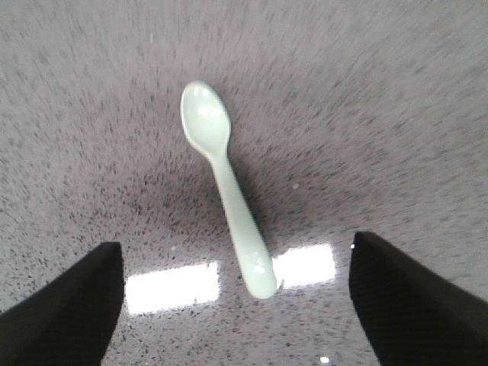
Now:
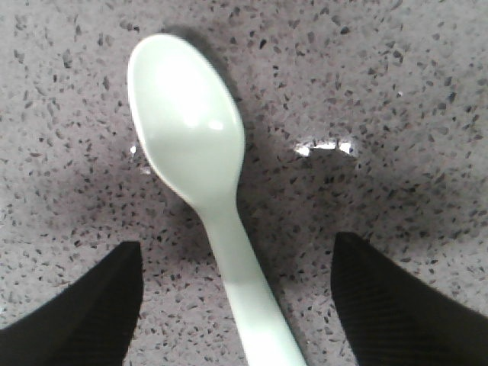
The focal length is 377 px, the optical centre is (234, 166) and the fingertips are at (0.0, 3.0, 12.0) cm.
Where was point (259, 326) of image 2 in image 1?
[241, 223]
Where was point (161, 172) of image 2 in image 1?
[192, 139]
